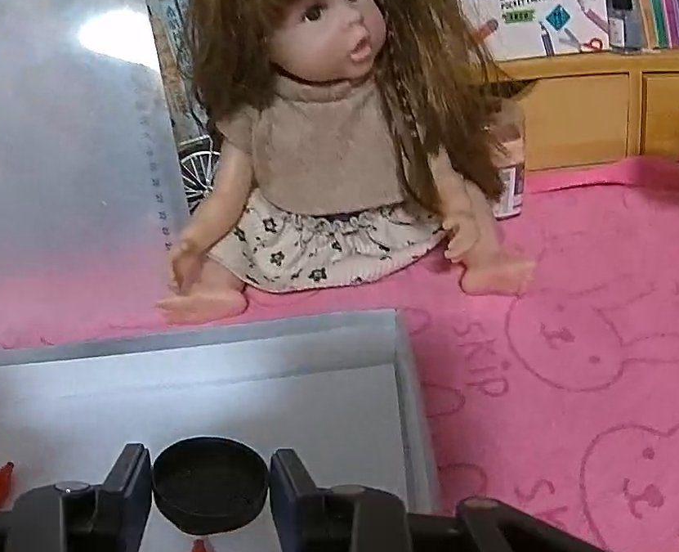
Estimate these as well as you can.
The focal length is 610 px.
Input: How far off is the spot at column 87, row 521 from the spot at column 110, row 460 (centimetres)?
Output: approx 19.5 cm
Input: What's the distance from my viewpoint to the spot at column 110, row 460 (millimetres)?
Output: 265 mm or so.
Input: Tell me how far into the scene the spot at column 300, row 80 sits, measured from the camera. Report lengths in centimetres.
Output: Around 33.1 cm.
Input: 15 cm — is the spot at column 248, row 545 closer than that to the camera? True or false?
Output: false
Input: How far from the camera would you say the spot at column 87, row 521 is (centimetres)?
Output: It's about 8.8 cm away.
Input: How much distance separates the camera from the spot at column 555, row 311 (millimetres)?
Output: 327 mm or so.
